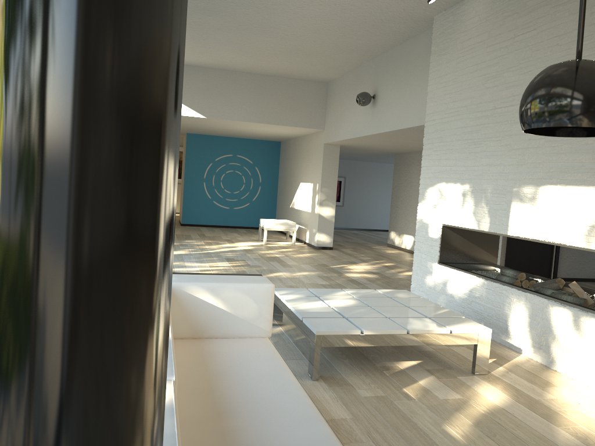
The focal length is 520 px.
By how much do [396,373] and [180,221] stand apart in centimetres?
1016

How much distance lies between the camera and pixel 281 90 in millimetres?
9132

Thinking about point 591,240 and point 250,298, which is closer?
point 250,298

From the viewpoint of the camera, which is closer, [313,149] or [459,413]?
[459,413]

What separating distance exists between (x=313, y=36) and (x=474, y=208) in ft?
10.6

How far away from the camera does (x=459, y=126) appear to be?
4.89 metres

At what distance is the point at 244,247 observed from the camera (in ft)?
29.8

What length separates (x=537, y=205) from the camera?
3849 mm

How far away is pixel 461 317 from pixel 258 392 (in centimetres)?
216

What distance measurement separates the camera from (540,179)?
3.84m

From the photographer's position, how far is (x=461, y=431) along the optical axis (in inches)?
101

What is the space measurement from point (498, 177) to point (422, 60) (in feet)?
7.44

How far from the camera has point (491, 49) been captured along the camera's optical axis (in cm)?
448

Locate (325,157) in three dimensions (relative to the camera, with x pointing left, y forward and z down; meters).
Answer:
(-0.51, 9.44, -1.09)

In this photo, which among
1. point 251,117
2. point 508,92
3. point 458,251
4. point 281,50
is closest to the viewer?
point 508,92

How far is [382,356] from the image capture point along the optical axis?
3.65 metres

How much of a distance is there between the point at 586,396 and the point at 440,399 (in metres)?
0.96

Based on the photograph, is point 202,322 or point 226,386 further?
point 202,322

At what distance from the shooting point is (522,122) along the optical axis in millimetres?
1469

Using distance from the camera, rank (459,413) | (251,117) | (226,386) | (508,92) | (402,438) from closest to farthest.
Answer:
1. (226,386)
2. (402,438)
3. (459,413)
4. (508,92)
5. (251,117)

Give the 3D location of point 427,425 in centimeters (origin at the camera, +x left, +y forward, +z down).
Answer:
(-66, 261, 106)

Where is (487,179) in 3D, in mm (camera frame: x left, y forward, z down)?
(-1643, 4463, -317)

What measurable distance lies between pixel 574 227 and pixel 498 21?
6.52 ft
